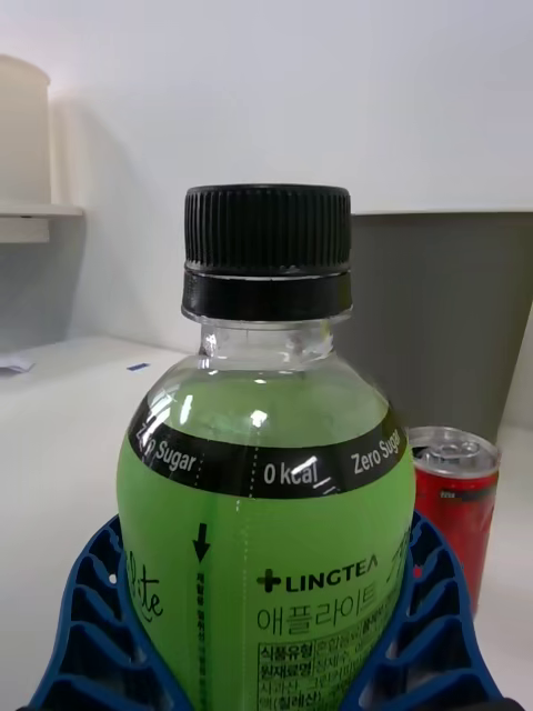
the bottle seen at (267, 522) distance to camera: 3.2 inches
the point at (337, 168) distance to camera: 21.2 inches
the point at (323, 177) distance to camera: 21.8 inches
